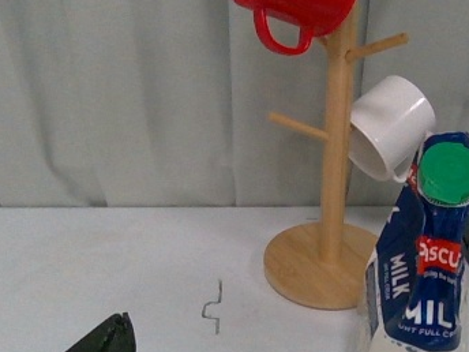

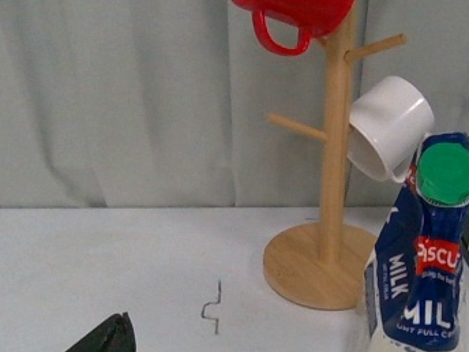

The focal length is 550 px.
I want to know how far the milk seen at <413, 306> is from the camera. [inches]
11.1 inches

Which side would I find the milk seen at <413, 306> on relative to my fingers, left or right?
Right

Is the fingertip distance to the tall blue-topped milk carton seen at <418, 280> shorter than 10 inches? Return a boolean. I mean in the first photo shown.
True

